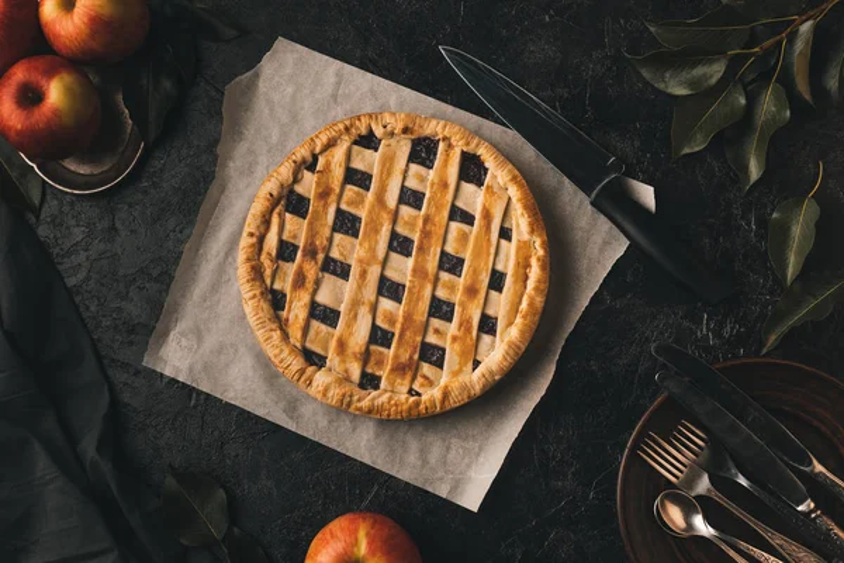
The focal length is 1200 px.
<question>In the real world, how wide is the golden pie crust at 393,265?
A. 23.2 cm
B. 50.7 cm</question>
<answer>A.</answer>
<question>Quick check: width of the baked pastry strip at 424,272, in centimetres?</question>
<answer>2.0 cm</answer>
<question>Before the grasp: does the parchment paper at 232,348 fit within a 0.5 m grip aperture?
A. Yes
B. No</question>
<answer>A.</answer>
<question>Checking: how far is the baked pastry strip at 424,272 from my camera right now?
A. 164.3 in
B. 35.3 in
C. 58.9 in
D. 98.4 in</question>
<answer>B.</answer>
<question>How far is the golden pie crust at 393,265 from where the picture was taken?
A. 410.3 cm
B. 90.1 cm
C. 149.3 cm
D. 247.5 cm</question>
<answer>B.</answer>
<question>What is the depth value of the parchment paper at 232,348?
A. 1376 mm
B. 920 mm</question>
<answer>B.</answer>
